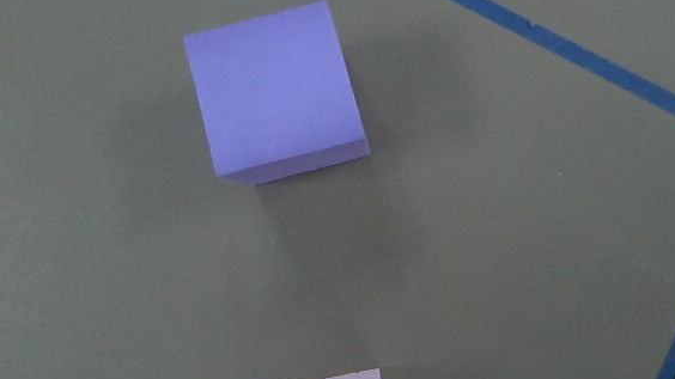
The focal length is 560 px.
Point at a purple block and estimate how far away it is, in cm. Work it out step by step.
Position in the image: (278, 104)
Edges: (203, 114), (348, 77)
Apparent size = √((348 − 203)² + (114 − 77)²) = 150 px
Actual size ≈ 5.9 cm
Distance = focal length × actual size / apparent size = 560 × 5.9 / 150 = 22.0 cm
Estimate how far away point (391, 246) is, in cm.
27.2
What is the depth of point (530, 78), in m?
0.28
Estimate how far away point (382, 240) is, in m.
0.27
